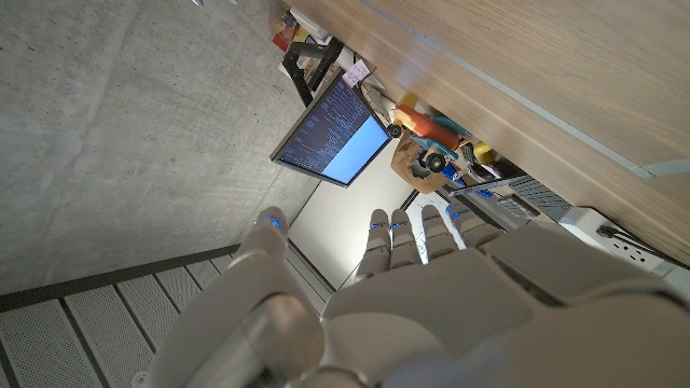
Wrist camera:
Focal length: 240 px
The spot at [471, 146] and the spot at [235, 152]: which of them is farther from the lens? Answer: the spot at [235, 152]
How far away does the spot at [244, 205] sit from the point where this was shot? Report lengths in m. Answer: 1.93 meters
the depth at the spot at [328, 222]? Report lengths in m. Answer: 2.65 meters
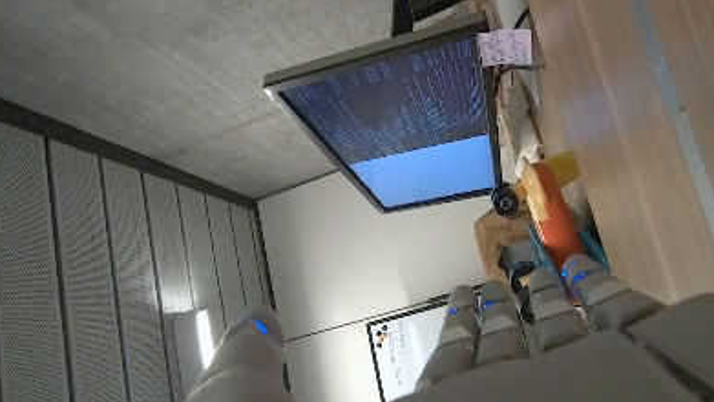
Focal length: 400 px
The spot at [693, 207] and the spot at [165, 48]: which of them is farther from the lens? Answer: the spot at [165, 48]
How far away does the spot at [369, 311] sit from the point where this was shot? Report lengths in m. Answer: 2.33 meters
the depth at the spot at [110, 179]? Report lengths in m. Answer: 1.84 meters
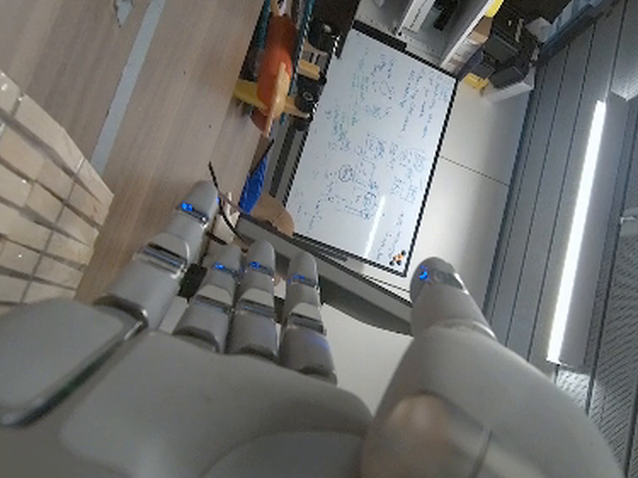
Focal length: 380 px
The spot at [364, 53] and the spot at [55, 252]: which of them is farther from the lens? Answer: the spot at [364, 53]
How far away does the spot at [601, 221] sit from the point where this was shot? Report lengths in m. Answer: 1.74 meters
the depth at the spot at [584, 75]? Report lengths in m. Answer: 2.23 meters
